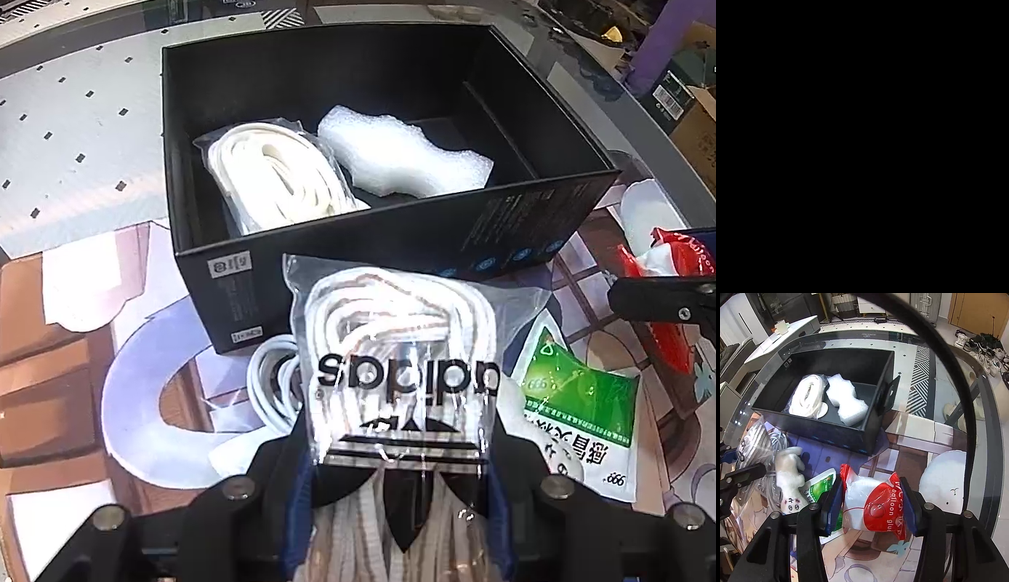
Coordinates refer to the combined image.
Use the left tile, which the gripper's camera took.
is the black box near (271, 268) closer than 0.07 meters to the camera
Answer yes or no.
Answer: No.
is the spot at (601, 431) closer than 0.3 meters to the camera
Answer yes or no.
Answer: Yes.
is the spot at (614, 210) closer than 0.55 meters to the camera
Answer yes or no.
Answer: Yes.
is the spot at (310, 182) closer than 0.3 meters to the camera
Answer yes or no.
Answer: Yes.
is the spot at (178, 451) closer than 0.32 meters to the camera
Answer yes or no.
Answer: Yes.
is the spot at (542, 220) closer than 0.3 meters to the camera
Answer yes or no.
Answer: Yes.
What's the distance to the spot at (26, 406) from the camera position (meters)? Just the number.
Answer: 0.154
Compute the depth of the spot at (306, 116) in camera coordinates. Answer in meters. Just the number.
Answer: 0.231
